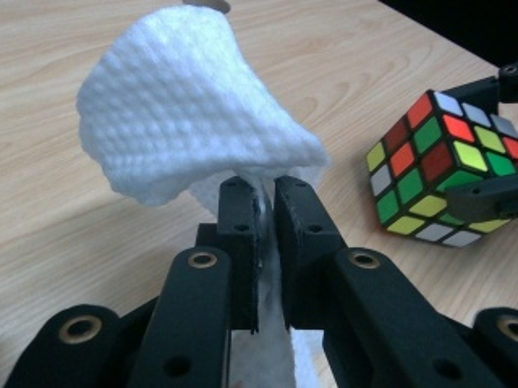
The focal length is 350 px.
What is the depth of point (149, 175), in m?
0.11
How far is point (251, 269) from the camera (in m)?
0.08
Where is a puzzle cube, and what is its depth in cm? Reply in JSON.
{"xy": [450, 146], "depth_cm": 16.1}
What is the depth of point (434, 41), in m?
0.42
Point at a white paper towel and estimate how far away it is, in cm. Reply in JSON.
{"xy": [185, 125], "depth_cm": 10.1}
